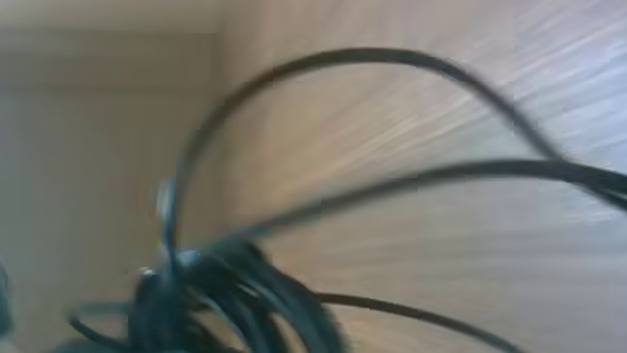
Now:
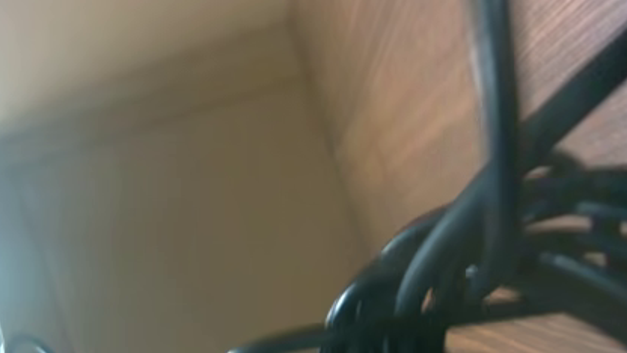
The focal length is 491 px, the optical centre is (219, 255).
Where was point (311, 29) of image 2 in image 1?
[230, 52]
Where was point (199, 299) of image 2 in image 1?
[61, 272]
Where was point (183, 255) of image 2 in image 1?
[55, 225]
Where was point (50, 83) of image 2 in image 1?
out of view
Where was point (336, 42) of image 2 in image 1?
[248, 74]
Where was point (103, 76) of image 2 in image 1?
[17, 23]
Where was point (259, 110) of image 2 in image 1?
[165, 109]
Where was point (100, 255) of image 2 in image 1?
out of view
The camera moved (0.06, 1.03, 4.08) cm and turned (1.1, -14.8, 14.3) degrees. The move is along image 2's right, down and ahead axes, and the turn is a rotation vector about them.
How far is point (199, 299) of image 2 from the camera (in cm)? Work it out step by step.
Same point in image 1: (61, 272)
Lens distortion: small
With the camera's turn undone = (61, 272) rotated by (-1.1, 14.8, -14.3) degrees = (201, 302)
Parallax in y = 302 − 299 = 3 px, too small to triangulate
Depth ≈ 93.0 cm
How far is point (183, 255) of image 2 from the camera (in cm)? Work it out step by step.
Same point in image 1: (55, 225)
Lens distortion: small
With the camera's turn undone = (55, 225) rotated by (-1.1, 14.8, -14.3) degrees = (185, 260)
Parallax in y = 260 − 255 = 5 px, too small to triangulate
Depth ≈ 93.5 cm
